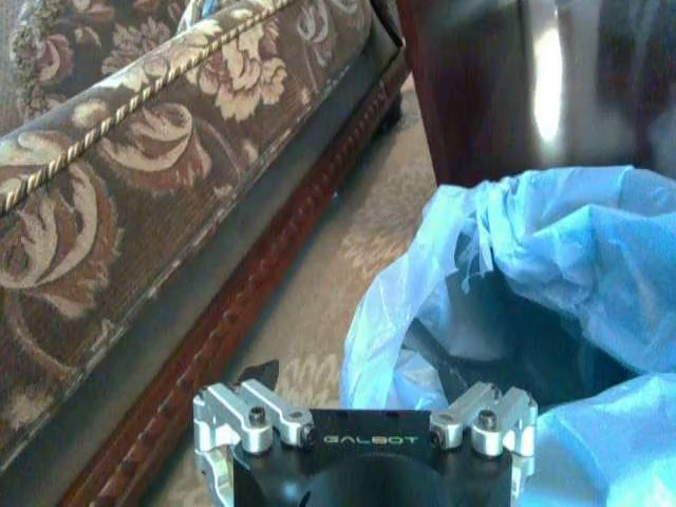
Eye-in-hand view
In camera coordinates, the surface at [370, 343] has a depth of 24.1 cm.
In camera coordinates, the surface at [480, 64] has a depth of 52.6 cm.
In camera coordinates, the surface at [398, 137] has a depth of 119.4 cm.
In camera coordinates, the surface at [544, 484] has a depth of 15.8 cm.
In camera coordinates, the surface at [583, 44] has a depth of 45.1 cm.
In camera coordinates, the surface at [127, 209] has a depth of 45.6 cm.
